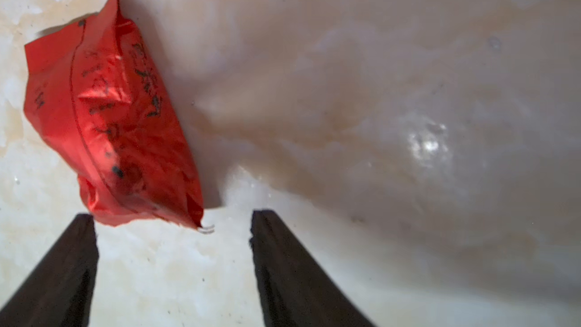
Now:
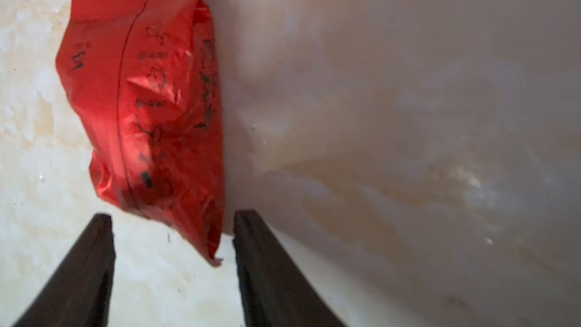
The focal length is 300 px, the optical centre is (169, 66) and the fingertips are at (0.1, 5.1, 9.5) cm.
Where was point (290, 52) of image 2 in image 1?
[213, 35]
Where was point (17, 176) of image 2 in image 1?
out of view
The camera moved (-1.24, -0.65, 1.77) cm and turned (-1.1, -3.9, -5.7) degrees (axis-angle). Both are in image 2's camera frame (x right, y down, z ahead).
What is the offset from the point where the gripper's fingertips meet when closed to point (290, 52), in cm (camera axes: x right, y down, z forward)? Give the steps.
Match in image 1: (213, 35)
Lens distortion: small
Without the rotation = (213, 35) rotated by (1.1, 3.9, 5.7) degrees = (237, 34)
Shift in x = 237 - 290 = -53 px
Pixels from centre = 237 - 169 = 68 px
Depth = (focal length × move right - pixels from centre × move ahead) / shift = (300 × (-1.24) - 68 × 1.77) / (-53) = (-372 - 120.36) / (-53) = -492.36 / (-53) = 9.3 cm
Right of the camera = (x - centre x) × depth / focal length = (290 - 169) × 9.3 / 300 = 3.8 cm
Down from the camera = (y - centre y) × depth / focal length = (52 - 66) × 9.3 / 300 = -0.4 cm
From the fingertips = (right, down, depth) - fingertips = (3.8, -0.4, 9.3) - (0.1, 5.1, 9.5) = (3.7, -5.5, -0.2) cm
Between the fingers? no
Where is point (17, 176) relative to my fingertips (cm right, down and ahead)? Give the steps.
Match in image 1: out of view, so can't triangulate
Depth by eye ≈ 17.0 cm
Right of the camera ≈ -8.6 cm
Down from the camera ≈ 5.8 cm
From the fingertips = (right, down, depth) - fingertips = (-8.6, 5.8, 17.0) - (0.1, 5.1, 9.5) = (-8.7, 0.7, 7.5) cm
Between the fingers? no
